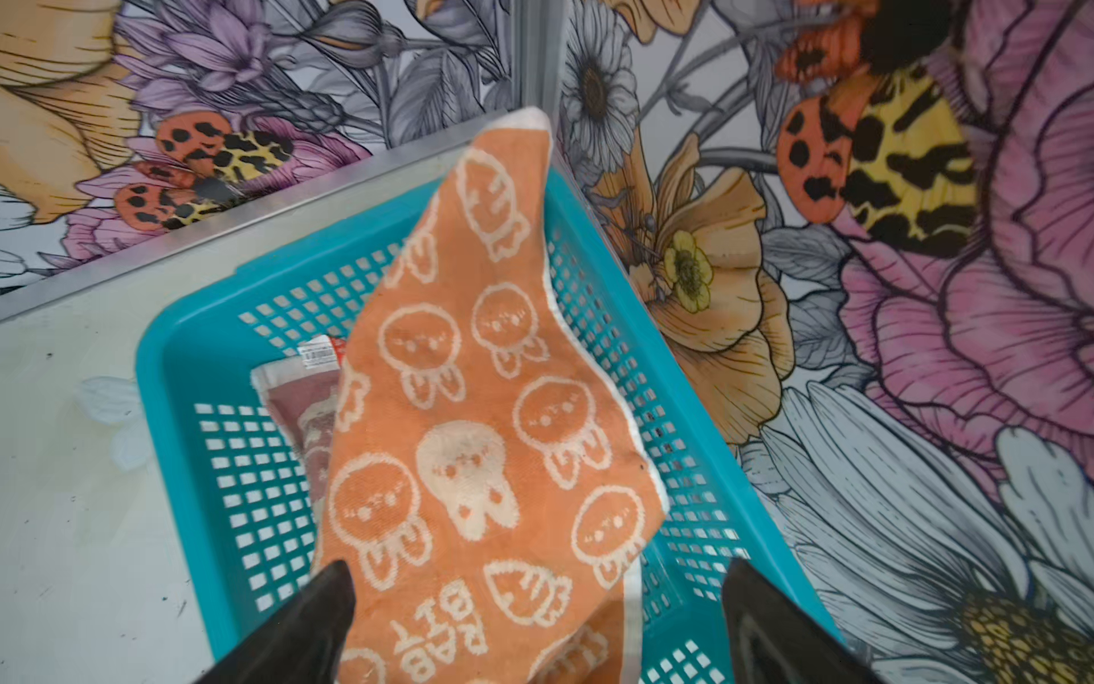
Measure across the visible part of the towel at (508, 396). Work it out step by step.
True size ~ 16.5 cm
Edges: (338, 396), (620, 396)
Apparent size = 620 - 338 = 282 px
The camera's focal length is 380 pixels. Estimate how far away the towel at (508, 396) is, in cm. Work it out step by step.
Distance = focal length * true size / apparent size = 380 * 16.5 / 282 = 22.2 cm
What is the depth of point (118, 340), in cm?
31.3
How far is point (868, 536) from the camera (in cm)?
24.7
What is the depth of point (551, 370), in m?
0.243
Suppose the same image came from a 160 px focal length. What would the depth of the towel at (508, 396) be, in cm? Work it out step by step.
Distance = focal length * true size / apparent size = 160 * 16.5 / 282 = 9.4 cm
